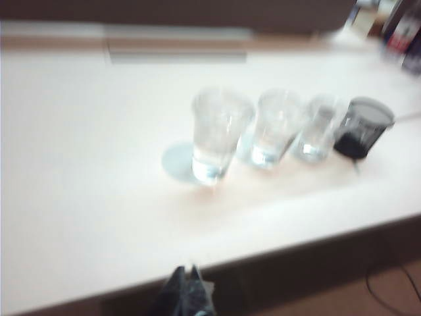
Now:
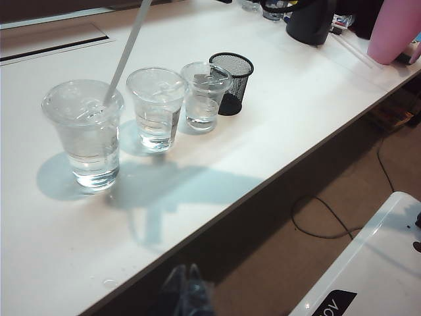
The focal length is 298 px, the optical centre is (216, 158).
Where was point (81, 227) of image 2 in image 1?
[183, 207]
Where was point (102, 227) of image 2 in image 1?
[200, 214]
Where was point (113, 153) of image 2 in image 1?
[229, 155]
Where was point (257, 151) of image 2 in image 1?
[360, 198]
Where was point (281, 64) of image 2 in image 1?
[410, 120]
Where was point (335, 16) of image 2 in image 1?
out of view
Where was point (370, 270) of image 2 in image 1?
out of view
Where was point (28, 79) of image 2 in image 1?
[176, 76]
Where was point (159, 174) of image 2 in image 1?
[258, 187]
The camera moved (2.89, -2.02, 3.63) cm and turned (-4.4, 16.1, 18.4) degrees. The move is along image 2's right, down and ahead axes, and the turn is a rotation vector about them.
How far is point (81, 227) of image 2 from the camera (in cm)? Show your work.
Match in image 1: (183, 207)
Lens distortion: small
Corrected for the turn = (183, 207) rotated by (4.4, -16.1, -18.4) degrees = (111, 209)
Parallax in x = 111 - 81 = 30 px
Pixels from centre = 111 - 216 = -105 px
Depth = (focal length × move right - pixels from centre × move ahead) / parallax = (298 × 2.89 - (-105) × 3.63) / 30 = (861.22 - (-381.15)) / 30 = 1242.37 / 30 = 41.4 cm
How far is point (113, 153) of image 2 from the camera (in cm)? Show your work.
Match in image 1: (229, 155)
Lens distortion: small
Corrected for the turn = (229, 155) rotated by (4.4, -16.1, -18.4) degrees = (140, 142)
Parallax in x = 140 - 113 = 27 px
Pixels from centre = 140 - 216 = -76 px
Depth = (focal length × move right - pixels from centre × move ahead) / parallax = (298 × 2.89 - (-76) × 3.63) / 27 = (861.22 - (-275.88)) / 27 = 1137.1 / 27 = 42.1 cm
